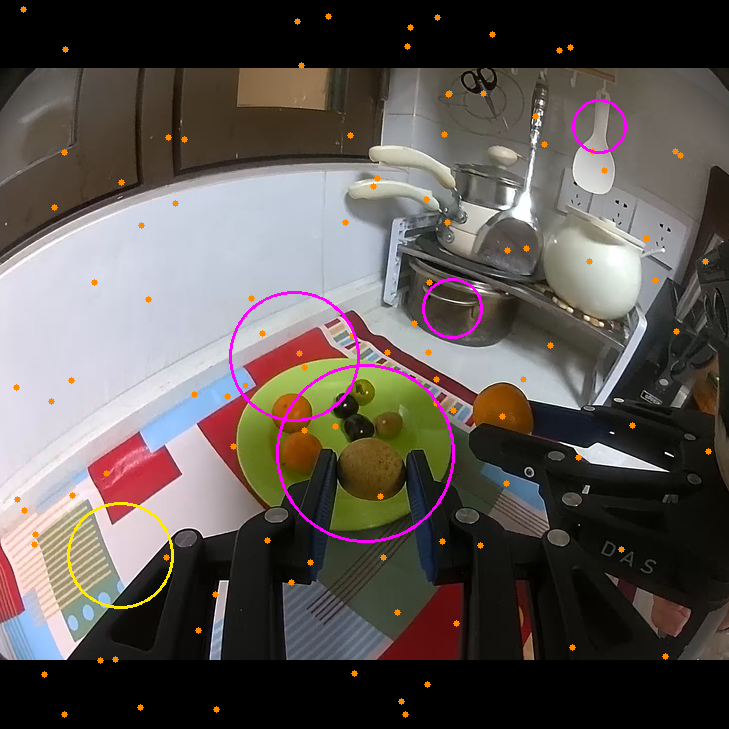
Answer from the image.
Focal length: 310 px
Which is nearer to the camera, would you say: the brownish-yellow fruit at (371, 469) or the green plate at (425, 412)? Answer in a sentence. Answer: Between the brownish-yellow fruit at (371, 469) and the green plate at (425, 412), the lens is nearest to the brownish-yellow fruit.
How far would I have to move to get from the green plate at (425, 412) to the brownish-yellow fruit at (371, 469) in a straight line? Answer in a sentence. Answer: The green plate at (425, 412) and the brownish-yellow fruit at (371, 469) are 23.9 centimetres apart.
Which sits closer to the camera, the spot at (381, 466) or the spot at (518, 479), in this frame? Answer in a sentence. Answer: Checking the spot at (381, 466) against the spot at (518, 479), the one with less depth is the spot at (381, 466).
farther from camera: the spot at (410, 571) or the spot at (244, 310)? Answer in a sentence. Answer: Of the spot at (410, 571) and the spot at (244, 310), the more distant from the viewpoint is the spot at (244, 310).
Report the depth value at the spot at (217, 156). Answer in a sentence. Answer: The distance from the camera to the spot at (217, 156) comes out to 27.6 centimetres.
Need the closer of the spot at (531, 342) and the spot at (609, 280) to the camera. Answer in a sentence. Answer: Between the spot at (531, 342) and the spot at (609, 280), the one closer to the camera is the spot at (609, 280).
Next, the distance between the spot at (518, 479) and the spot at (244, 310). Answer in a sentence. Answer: The spot at (518, 479) and the spot at (244, 310) sit about 37.7 centimetres from each other.
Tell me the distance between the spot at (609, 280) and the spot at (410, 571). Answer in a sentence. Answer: From the spot at (609, 280) to the spot at (410, 571) it is 38.9 centimetres.
